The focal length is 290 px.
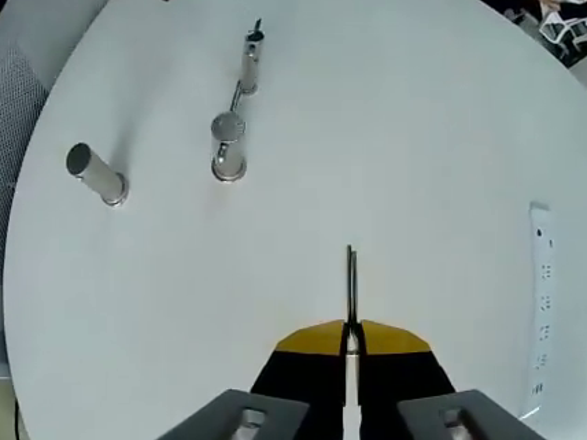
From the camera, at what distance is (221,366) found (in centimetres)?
18.9

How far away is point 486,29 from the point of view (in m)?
0.351

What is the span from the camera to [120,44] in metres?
0.215

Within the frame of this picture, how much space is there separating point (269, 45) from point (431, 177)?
0.205m

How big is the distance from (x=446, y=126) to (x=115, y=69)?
346 millimetres

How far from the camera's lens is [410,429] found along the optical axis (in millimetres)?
48

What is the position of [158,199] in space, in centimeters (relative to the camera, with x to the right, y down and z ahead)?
(-10.2, -1.3, 20.2)

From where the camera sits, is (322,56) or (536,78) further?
(536,78)

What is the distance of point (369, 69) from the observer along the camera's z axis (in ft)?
0.867

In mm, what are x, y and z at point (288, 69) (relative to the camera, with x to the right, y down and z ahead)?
(-8, -139, 245)

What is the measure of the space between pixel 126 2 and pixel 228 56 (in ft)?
0.563

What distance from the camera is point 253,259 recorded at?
0.209 meters

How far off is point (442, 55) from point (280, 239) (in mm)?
313

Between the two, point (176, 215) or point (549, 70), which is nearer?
point (176, 215)

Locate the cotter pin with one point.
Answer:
[350,289]

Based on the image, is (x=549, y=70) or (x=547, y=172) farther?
(x=549, y=70)

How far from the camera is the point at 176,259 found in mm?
197

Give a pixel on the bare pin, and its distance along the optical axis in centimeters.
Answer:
(98, 173), 14.9 centimeters

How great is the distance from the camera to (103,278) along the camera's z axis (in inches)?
7.17
